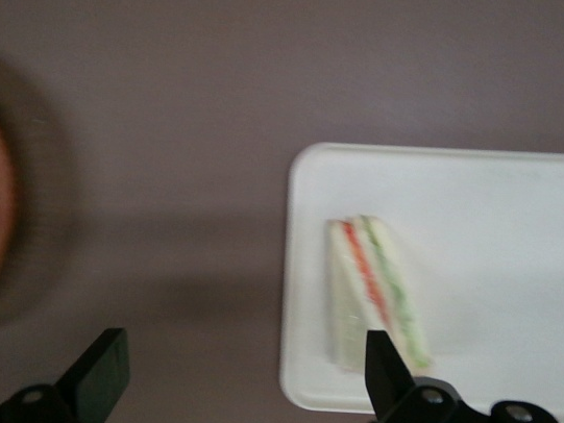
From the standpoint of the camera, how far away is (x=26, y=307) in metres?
0.410

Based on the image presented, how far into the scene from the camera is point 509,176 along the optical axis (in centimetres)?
37.5

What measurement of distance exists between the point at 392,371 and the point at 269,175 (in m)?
0.282

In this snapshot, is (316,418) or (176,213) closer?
(176,213)

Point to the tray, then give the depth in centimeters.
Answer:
[507,262], 38.6 centimeters

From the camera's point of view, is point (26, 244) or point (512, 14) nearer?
point (512, 14)

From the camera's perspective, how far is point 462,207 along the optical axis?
380mm

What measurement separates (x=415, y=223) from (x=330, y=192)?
0.086 meters

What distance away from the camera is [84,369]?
0.389ft

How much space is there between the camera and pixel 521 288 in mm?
389

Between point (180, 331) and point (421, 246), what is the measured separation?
0.253 m

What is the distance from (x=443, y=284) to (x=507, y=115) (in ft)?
0.553

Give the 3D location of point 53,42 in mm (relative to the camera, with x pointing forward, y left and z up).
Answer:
(373, 214, 159)

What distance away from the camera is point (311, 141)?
0.378 m

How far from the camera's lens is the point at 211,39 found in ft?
1.208

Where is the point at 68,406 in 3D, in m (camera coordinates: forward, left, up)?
(0.108, 0.057, -0.052)

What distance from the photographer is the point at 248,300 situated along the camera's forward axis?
40.2cm

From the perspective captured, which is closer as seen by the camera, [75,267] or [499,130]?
[499,130]
